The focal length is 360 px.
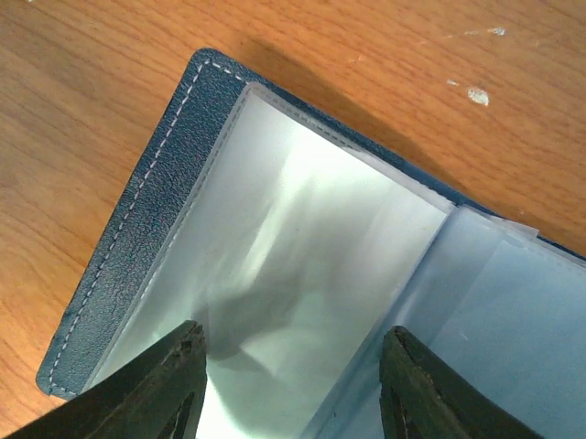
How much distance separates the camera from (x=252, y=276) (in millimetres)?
93

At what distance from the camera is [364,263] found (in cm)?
9.0

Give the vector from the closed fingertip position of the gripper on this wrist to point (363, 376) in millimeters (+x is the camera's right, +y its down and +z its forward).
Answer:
(18, 10, 1)

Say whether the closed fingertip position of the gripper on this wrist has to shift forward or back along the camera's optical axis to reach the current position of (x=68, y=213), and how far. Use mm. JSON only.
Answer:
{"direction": "forward", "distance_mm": 23}

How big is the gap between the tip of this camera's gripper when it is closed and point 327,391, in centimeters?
1.6

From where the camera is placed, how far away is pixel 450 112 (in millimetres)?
98

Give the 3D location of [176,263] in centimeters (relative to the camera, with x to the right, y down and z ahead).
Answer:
(-3.2, 1.3, 9.8)

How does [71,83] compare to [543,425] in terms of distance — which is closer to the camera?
[543,425]

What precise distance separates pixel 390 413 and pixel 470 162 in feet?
0.22

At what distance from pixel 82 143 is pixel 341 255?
0.09 meters

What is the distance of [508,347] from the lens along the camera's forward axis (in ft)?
0.29

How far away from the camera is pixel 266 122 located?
0.289 ft

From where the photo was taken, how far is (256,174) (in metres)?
0.09

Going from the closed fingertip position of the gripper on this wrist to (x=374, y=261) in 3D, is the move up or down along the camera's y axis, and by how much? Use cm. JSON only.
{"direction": "up", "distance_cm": 2.2}

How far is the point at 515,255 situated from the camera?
0.279ft

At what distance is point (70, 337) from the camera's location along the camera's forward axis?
110 millimetres

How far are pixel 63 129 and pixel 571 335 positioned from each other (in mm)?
159

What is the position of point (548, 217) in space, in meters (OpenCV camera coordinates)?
(0.067, 0.000, 0.094)

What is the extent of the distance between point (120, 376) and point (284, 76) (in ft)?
0.29

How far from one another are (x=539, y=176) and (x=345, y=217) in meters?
0.05

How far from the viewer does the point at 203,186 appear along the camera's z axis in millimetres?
94

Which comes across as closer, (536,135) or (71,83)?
(536,135)

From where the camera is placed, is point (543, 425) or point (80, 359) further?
point (80, 359)

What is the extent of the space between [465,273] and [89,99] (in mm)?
126

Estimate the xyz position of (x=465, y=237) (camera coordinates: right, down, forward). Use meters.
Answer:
(0.043, 0.005, 0.088)
